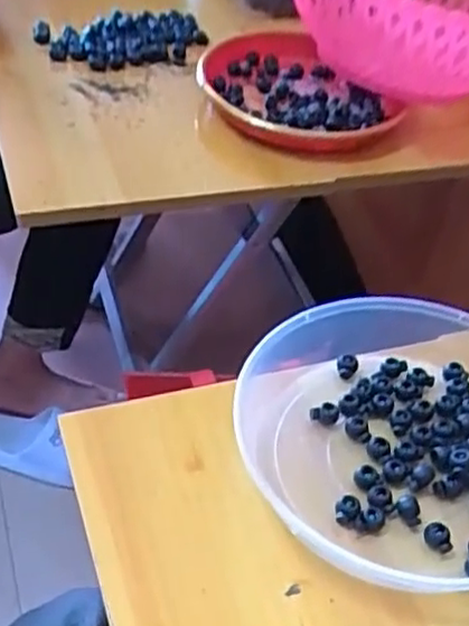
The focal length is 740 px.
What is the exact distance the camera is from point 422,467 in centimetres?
46.9

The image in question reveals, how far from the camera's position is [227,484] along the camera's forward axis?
458 millimetres

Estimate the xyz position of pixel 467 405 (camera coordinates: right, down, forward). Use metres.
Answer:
(0.164, 0.066, 0.511)

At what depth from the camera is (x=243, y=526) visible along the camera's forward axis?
436 millimetres

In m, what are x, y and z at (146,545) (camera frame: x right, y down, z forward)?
(-0.053, 0.140, 0.428)

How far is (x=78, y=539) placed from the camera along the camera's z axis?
1.040 m

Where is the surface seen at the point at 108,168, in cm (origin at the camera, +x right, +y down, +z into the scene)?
(-13.8, -15.2, 85.2)

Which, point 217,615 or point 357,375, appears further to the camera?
point 357,375

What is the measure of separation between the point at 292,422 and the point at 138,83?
19.73 inches

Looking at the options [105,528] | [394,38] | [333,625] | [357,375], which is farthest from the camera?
[394,38]

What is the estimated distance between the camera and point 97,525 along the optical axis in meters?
0.433

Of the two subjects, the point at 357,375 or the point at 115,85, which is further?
the point at 115,85

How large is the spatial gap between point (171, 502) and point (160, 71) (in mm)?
596

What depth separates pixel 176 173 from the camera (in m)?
0.915

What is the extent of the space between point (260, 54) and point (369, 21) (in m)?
0.166

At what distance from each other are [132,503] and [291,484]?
101mm

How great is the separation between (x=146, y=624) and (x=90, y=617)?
17.0 centimetres

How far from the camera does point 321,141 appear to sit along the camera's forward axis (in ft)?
2.522

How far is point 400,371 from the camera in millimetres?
534

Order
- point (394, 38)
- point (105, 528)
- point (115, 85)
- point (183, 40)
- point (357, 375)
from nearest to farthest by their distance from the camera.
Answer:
1. point (105, 528)
2. point (357, 375)
3. point (394, 38)
4. point (115, 85)
5. point (183, 40)

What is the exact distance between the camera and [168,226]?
1.276 m

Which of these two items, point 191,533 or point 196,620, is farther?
point 191,533

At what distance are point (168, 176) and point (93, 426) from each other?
49.1 centimetres
